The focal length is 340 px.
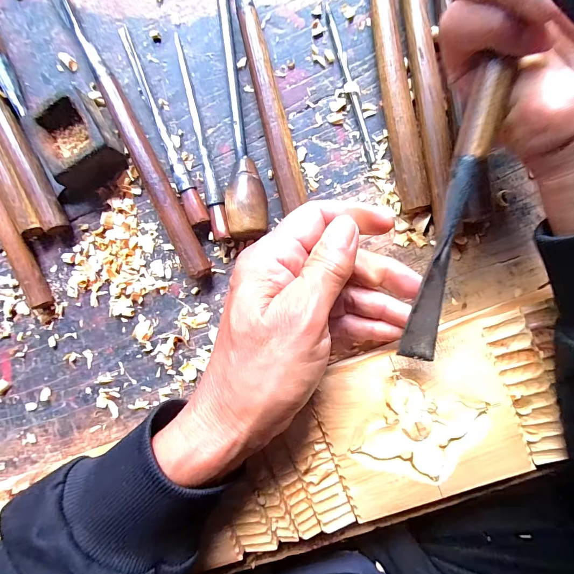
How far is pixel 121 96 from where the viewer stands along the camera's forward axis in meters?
0.24

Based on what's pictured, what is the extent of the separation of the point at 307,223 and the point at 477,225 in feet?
0.38

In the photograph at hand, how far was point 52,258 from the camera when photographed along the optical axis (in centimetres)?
25.9

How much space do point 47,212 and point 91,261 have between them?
1.71 inches

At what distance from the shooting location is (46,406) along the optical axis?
264mm

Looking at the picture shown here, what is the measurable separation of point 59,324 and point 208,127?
0.19m

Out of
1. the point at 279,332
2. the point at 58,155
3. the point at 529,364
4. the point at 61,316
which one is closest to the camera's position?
the point at 279,332

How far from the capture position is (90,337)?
0.848 feet

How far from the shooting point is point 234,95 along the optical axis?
228 millimetres

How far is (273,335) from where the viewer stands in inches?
6.04

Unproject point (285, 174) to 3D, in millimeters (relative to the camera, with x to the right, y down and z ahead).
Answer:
(-1, -74, 221)

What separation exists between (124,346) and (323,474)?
170 mm

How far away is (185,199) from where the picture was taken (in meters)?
0.23

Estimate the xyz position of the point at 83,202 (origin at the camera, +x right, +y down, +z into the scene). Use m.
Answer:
(-0.155, -0.064, 0.258)

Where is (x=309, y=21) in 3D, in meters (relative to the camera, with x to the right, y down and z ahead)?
(0.015, -0.182, 0.232)

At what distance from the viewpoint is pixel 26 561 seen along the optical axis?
16.1 cm

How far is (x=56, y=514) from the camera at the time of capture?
0.547 feet

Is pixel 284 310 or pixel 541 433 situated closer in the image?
pixel 284 310

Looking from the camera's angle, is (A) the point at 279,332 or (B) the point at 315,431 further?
(B) the point at 315,431

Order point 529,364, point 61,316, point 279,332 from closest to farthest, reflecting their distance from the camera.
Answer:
point 279,332 → point 529,364 → point 61,316

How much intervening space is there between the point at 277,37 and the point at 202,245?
15.3 centimetres

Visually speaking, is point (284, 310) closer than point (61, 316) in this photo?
Yes
